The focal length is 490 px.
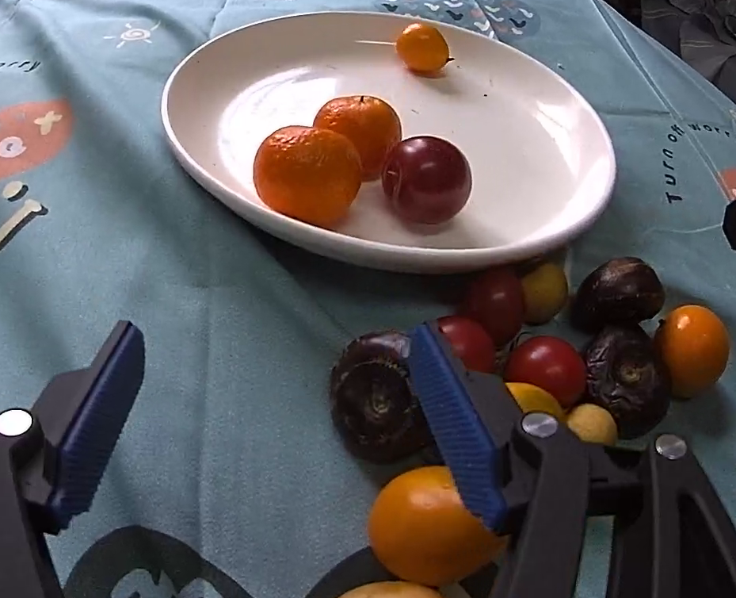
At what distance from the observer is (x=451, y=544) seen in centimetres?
11.9

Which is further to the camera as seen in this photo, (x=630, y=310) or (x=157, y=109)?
(x=157, y=109)

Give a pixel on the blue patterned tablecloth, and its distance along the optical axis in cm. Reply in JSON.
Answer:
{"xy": [195, 332], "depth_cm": 17.9}

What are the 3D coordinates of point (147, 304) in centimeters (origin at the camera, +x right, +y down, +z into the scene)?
(-8.7, 0.4, 18.1)

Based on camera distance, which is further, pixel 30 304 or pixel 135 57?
pixel 135 57

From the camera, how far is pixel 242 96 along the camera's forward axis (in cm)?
27.1

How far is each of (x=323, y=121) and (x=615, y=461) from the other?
0.194 meters

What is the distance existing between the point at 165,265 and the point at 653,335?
218mm

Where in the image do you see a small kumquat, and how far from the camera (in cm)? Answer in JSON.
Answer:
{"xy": [422, 48], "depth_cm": 30.7}

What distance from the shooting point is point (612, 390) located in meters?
0.172

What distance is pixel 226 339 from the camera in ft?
0.591

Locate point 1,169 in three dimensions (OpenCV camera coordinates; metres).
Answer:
(-0.196, -0.063, 0.201)

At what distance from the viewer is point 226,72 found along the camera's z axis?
269mm

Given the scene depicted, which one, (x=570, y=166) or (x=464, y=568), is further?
(x=570, y=166)

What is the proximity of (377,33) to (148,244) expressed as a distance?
242mm

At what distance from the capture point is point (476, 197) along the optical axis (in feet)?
0.803

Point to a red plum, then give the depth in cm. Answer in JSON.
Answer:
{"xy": [427, 180], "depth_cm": 19.9}

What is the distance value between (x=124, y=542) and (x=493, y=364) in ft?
0.455

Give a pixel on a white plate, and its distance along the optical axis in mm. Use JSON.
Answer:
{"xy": [551, 111], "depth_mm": 290}

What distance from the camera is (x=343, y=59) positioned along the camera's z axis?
0.316m

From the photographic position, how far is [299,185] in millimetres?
187
